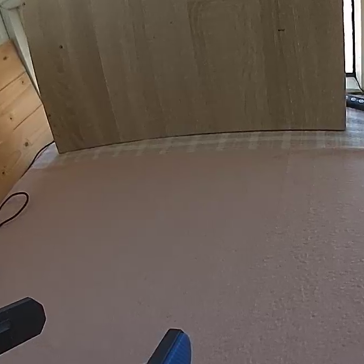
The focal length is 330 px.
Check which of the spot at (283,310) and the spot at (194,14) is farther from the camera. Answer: spot at (194,14)
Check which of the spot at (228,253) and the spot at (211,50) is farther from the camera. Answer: spot at (211,50)
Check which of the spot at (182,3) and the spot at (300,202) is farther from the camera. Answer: spot at (182,3)
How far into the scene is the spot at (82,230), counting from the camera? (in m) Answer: 0.448
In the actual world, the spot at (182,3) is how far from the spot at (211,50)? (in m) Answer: 0.088
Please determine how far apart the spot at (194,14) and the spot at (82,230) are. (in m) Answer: 0.338
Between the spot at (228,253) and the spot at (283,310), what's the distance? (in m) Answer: 0.088
